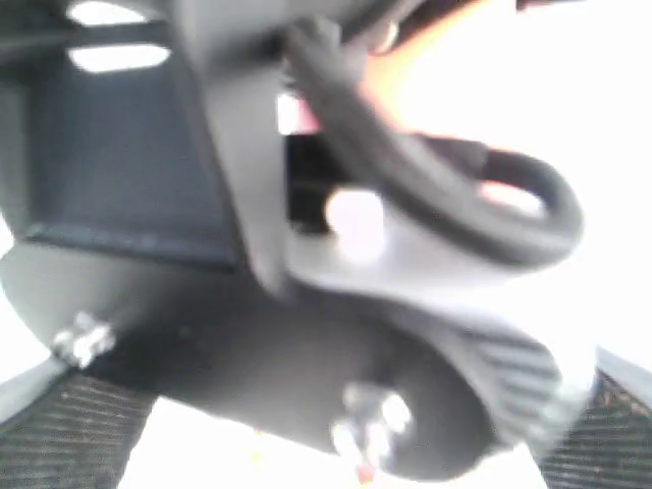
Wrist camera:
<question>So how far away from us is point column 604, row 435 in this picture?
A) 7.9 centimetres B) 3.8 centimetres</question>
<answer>A</answer>
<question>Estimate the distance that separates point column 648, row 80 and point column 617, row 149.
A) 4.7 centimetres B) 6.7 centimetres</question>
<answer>A</answer>
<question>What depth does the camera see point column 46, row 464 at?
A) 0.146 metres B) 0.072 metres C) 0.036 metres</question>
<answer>B</answer>
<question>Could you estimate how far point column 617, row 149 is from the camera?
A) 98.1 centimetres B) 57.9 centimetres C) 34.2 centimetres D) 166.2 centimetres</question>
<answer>C</answer>
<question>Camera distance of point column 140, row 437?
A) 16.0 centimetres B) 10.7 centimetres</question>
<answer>B</answer>
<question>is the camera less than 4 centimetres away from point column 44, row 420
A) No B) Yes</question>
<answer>A</answer>
